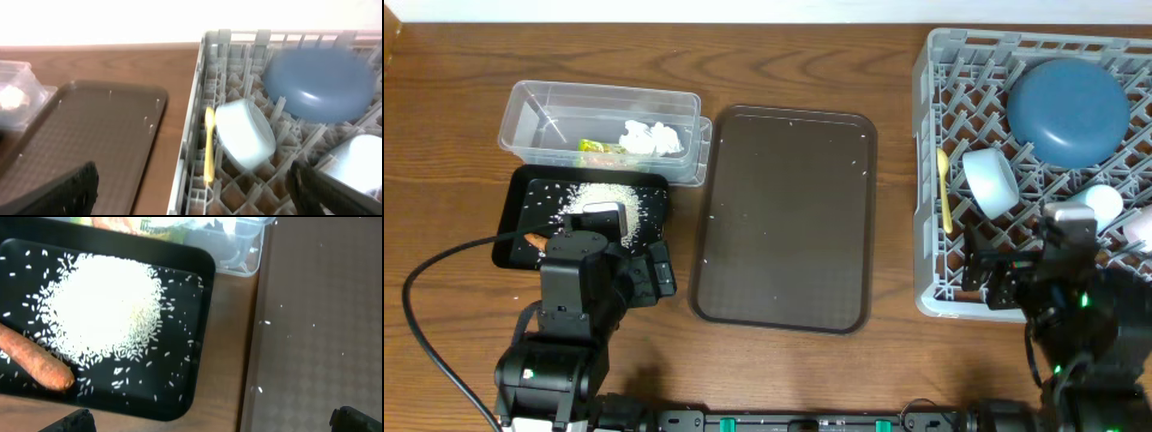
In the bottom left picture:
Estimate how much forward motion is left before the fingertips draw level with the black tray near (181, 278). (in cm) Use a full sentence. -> Moving straight along its axis, the tool tip reaches the level of the black tray near (181, 278) after 24.7 cm.
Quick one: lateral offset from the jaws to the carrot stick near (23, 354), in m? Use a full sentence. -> Compared with the fingertips, the carrot stick near (23, 354) sits off to the side by 0.184 m to the left.
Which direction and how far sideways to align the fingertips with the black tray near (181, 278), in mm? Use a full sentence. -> With respect to the gripper tips, the lateral displacement of the black tray near (181, 278) is 37 mm to the left.
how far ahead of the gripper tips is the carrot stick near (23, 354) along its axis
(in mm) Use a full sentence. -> Along the gripper's pointing direction, the carrot stick near (23, 354) lies ahead of the fingertips by 147 mm.
